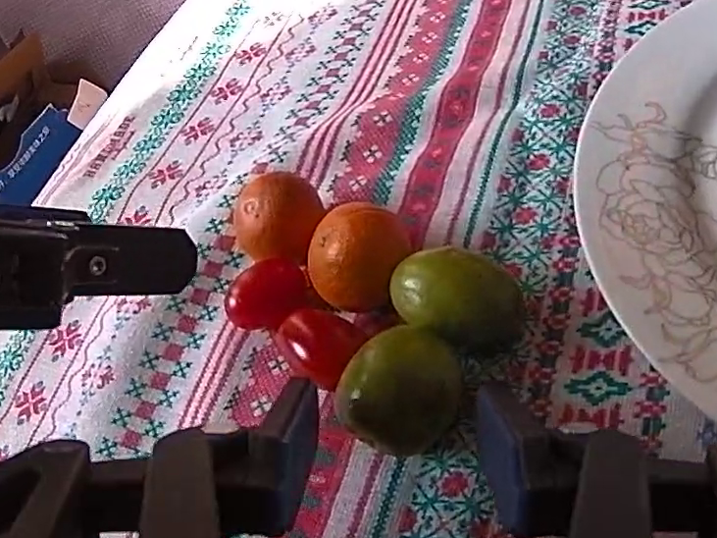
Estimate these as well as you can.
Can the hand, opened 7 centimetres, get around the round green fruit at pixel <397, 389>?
Yes
